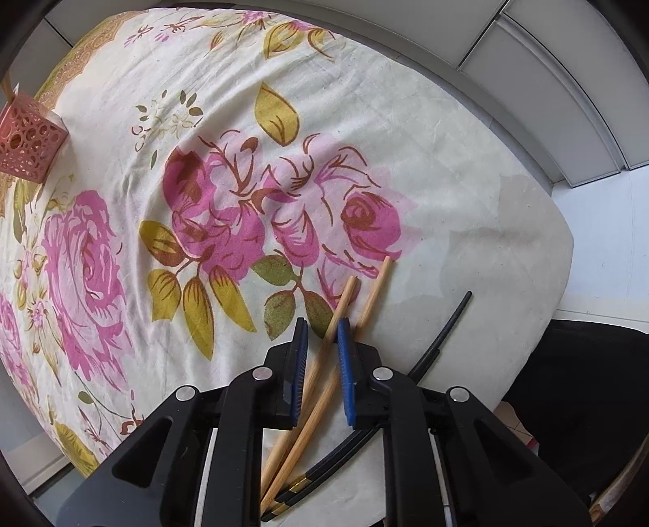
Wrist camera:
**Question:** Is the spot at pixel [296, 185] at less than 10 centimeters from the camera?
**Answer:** No.

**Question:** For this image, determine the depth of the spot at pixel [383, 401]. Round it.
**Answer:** 7 centimeters.

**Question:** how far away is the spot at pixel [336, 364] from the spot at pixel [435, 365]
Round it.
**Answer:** It comes to 6 centimeters.

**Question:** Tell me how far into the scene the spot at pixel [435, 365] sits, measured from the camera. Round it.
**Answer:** It's about 13 centimeters away.

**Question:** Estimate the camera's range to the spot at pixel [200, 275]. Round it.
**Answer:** 13 centimeters or so.

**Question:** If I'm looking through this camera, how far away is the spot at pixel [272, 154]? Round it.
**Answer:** Its depth is about 13 centimeters.

